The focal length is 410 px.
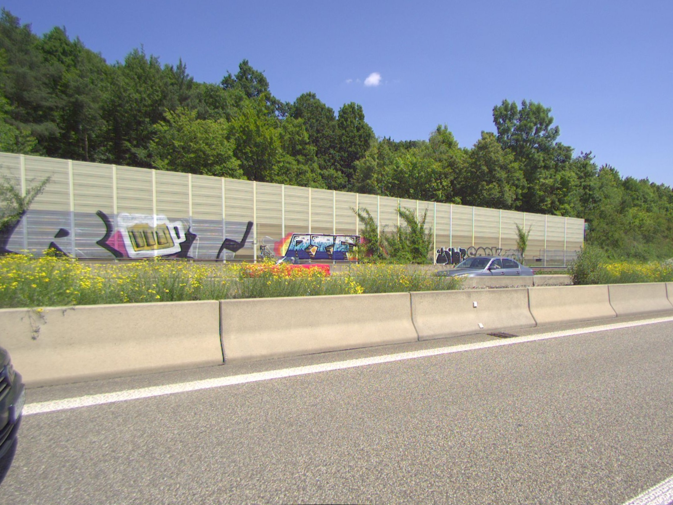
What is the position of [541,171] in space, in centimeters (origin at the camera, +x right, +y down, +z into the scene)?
(2331, -882, 4749)

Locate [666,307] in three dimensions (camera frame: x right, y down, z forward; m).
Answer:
(9.83, 1.59, 12.50)

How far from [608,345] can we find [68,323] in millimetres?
8087

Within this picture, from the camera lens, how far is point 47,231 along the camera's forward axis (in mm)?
20918

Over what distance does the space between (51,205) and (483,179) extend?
3869 cm

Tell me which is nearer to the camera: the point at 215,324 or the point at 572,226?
the point at 215,324

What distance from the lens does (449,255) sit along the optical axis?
36.4m

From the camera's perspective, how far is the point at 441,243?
118 ft

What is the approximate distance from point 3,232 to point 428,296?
71.2 ft

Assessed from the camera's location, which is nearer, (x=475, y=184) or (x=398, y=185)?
(x=475, y=184)

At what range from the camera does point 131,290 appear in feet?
19.5

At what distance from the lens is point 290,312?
20.6 ft

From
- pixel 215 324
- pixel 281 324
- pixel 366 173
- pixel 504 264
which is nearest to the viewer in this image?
pixel 215 324

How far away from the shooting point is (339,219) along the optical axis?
30.2 metres

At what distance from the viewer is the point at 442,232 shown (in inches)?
1417

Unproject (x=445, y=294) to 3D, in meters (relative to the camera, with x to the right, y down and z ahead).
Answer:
(2.12, 0.79, 8.13)

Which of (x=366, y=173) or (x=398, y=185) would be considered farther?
(x=398, y=185)

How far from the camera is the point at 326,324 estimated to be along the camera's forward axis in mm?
6664

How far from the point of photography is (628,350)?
682 centimetres

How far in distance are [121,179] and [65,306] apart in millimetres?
20343

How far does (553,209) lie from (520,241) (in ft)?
36.7

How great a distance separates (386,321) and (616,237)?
7495cm

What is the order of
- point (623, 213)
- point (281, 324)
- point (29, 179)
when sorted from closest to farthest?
point (281, 324) < point (29, 179) < point (623, 213)
